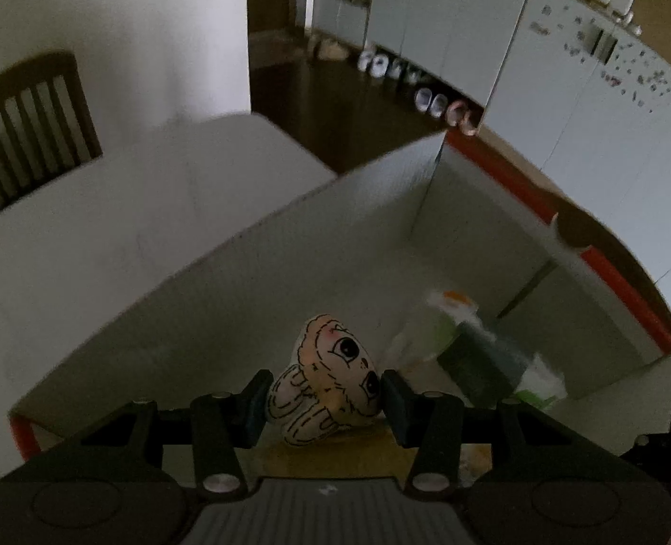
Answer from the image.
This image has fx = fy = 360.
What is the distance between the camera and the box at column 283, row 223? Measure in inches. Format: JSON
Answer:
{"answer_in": 6.2}
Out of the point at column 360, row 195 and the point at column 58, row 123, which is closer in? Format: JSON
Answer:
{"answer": "point at column 360, row 195"}
